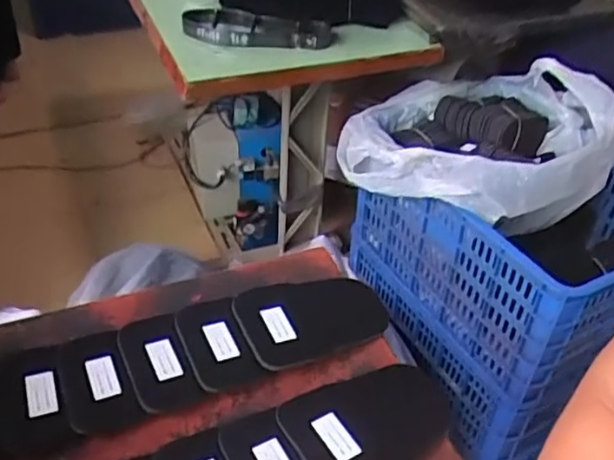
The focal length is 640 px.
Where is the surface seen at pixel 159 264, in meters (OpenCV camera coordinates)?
(-0.316, 0.073, 1.387)

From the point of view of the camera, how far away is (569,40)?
1348 millimetres

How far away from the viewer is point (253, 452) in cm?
48.5

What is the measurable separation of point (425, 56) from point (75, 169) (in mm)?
1273

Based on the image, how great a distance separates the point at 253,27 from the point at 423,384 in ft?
2.622

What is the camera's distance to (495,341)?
1.162 metres

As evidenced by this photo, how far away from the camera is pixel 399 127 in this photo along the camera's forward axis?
4.417 ft

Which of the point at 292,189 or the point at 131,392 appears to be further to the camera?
the point at 292,189

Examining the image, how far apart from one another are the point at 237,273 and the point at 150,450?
0.633ft

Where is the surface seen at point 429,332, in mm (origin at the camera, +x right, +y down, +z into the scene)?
(256, 215, 1330)

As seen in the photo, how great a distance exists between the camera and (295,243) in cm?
177.9

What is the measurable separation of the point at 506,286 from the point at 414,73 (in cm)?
47.8

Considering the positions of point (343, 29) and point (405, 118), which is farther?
point (405, 118)

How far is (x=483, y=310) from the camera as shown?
1.163 metres

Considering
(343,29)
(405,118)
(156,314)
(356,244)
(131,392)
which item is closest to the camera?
(131,392)

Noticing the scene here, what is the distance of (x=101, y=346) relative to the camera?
0.547 m

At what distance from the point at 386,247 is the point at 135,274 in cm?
54.5

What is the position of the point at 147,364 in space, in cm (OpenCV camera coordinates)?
(-13.4, 11.2, 54.2)

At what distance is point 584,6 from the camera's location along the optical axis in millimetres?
1326

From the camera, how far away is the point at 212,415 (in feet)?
1.715

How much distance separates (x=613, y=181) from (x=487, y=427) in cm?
53.7

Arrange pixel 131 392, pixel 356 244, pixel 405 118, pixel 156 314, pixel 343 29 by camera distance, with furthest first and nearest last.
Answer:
pixel 356 244, pixel 405 118, pixel 343 29, pixel 156 314, pixel 131 392

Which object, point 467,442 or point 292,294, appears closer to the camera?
point 292,294
